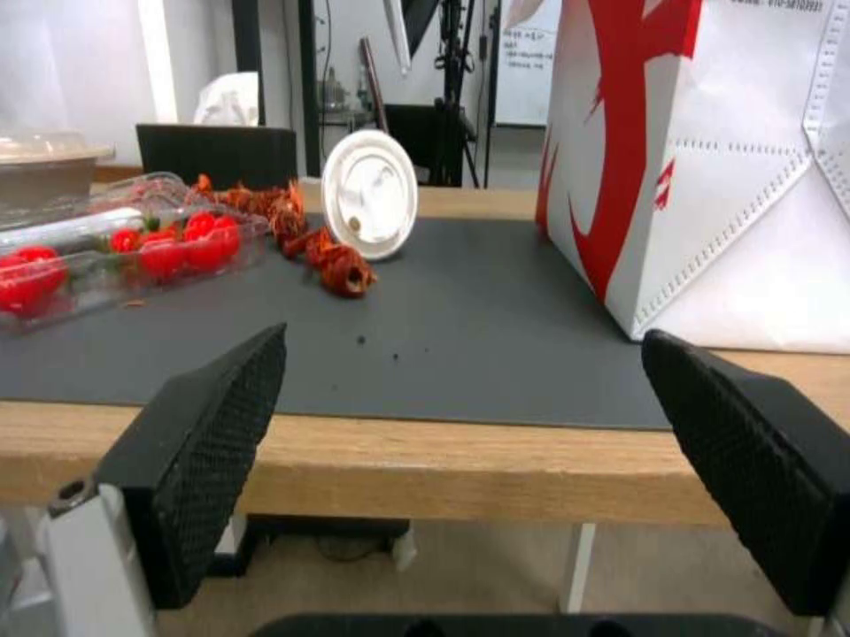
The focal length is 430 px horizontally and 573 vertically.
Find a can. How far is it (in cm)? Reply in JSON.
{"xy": [370, 191], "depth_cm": 40.0}
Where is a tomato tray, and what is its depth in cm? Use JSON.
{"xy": [122, 244], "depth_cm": 33.4}
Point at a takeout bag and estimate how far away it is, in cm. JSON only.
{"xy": [695, 195], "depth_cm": 25.7}
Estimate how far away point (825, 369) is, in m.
0.263
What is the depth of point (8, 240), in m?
0.368
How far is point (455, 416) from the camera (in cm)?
21.8
